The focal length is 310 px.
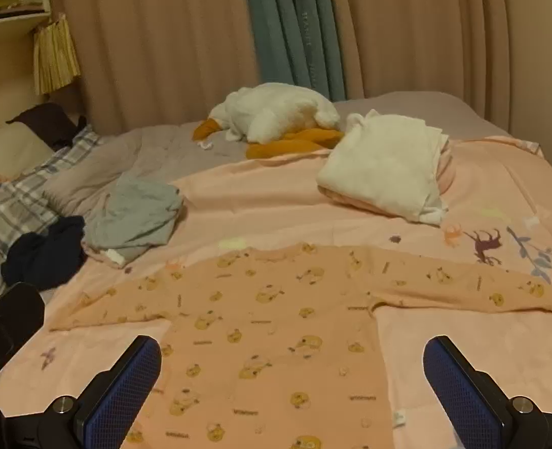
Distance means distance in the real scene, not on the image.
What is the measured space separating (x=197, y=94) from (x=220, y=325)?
1.299m

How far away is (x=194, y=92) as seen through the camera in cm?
143.5

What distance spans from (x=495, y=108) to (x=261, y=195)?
1.298 meters

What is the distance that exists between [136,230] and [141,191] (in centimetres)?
13.2

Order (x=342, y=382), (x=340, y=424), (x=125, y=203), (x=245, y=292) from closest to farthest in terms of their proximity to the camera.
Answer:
(x=340, y=424) < (x=342, y=382) < (x=245, y=292) < (x=125, y=203)

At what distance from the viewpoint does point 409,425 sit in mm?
279

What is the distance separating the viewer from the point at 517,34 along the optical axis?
95.1 cm

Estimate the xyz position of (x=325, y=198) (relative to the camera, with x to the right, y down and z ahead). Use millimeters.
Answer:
(116, -63, 726)

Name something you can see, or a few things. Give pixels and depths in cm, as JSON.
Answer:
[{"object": "folded white garment", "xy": [384, 167], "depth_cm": 62.2}, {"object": "grey garment", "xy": [138, 215], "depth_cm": 76.8}, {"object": "plush goose", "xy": [275, 113], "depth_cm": 90.3}, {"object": "small peach long-sleeved shirt", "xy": [275, 372], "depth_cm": 38.1}, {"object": "pink blanket", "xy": [549, 357], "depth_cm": 27.7}]

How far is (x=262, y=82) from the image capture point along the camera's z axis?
137.4 centimetres

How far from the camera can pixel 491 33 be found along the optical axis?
1.027m

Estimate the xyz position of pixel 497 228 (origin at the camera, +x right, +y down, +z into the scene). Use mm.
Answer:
(452, 0, 523)

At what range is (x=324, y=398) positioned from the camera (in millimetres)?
333

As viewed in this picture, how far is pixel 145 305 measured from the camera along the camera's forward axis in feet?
1.829

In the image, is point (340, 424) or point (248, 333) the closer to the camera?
point (340, 424)

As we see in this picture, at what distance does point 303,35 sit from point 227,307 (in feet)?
4.039

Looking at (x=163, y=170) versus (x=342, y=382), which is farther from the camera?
(x=163, y=170)

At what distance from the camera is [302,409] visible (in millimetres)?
327
